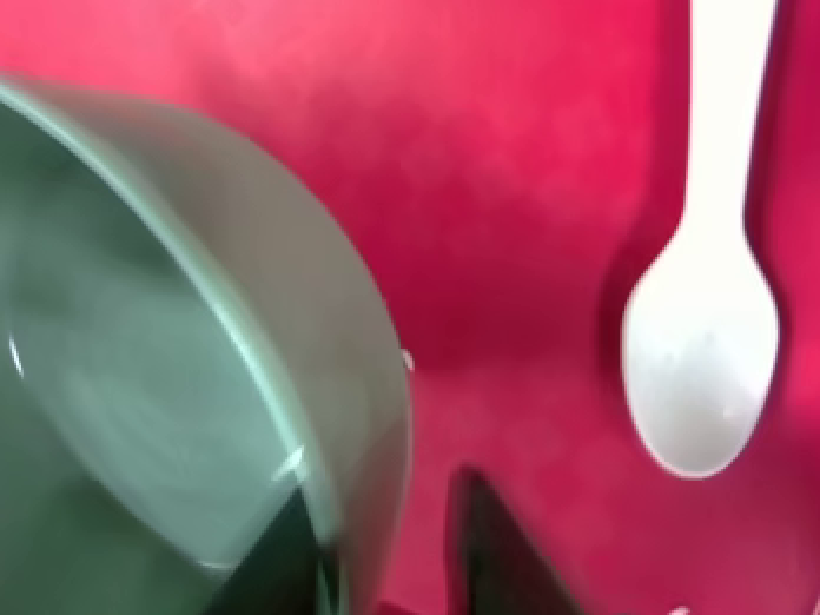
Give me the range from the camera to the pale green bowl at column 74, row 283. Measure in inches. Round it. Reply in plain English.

It's 6 inches away.

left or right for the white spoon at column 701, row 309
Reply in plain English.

Right.

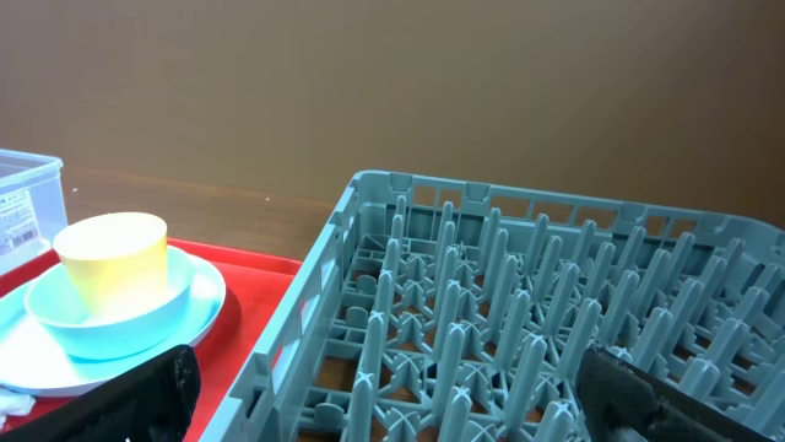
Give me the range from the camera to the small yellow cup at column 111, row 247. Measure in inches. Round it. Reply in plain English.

It's 12 inches away.

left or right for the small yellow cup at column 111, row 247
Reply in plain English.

Left.

